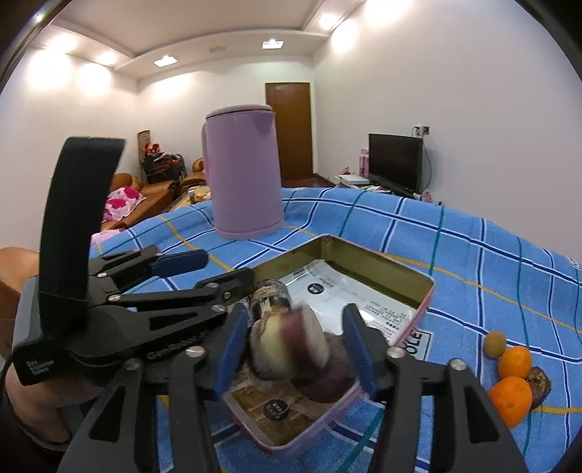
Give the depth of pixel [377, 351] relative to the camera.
Roughly 76 millimeters from the viewpoint.

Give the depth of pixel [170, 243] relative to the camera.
Roughly 369 millimeters from the viewpoint.

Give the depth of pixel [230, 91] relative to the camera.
Roughly 3297 millimeters from the viewpoint.

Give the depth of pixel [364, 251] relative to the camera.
Roughly 245 millimeters from the viewpoint.

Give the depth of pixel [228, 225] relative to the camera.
Roughly 380 millimeters from the viewpoint.

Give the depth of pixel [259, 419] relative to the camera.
Roughly 124 millimeters from the viewpoint.

